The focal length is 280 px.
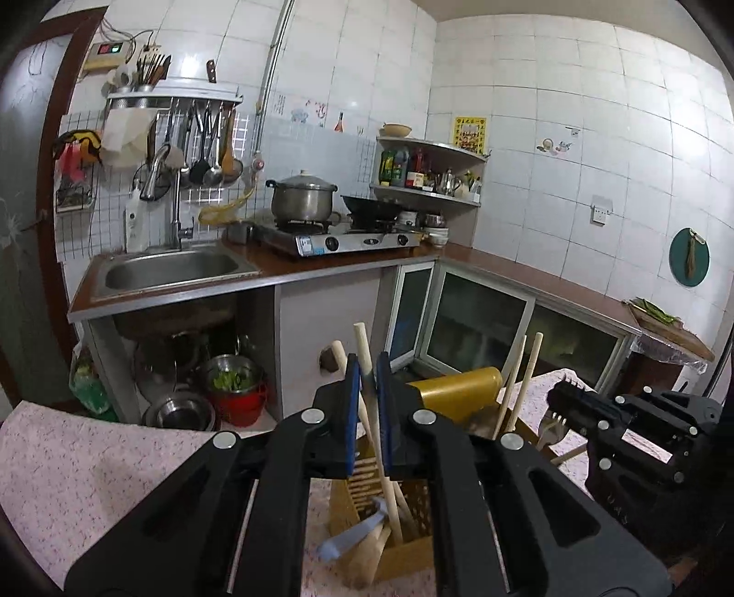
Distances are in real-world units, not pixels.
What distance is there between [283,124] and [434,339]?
140.2cm

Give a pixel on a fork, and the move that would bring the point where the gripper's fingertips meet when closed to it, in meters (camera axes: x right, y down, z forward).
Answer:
[551,427], offset (0.137, 0.065, 0.029)

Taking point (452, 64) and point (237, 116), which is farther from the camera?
point (452, 64)

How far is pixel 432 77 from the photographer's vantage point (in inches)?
69.22

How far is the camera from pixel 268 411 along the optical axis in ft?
3.44

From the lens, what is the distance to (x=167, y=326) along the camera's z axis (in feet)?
2.16

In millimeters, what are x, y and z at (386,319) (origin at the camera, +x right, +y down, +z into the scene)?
(91, 126, 1325)

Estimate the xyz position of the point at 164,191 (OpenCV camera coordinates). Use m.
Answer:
(-0.818, -0.412, 0.883)

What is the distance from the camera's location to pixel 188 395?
2.849 ft

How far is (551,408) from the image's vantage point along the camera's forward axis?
5.71 inches

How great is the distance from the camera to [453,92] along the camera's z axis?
1.68 meters

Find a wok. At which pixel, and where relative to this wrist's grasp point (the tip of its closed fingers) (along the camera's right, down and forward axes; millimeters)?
[372,209], offset (27, -424, 1159)

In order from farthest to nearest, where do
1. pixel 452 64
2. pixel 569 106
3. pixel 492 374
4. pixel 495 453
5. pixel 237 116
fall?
1. pixel 452 64
2. pixel 569 106
3. pixel 237 116
4. pixel 492 374
5. pixel 495 453

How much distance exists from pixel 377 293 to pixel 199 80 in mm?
1290

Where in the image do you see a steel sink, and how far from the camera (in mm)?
[170,271], 748 mm

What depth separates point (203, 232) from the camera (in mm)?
1058

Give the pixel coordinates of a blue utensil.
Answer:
[353, 537]

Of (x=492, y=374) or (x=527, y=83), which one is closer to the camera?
(x=492, y=374)

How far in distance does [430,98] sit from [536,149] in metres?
0.95

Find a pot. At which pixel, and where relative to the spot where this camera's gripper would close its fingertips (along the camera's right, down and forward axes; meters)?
(303, 198), offset (-0.233, -0.385, 0.861)

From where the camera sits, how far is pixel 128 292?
519 mm

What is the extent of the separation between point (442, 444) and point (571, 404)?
0.408ft

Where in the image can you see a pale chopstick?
[374, 413]
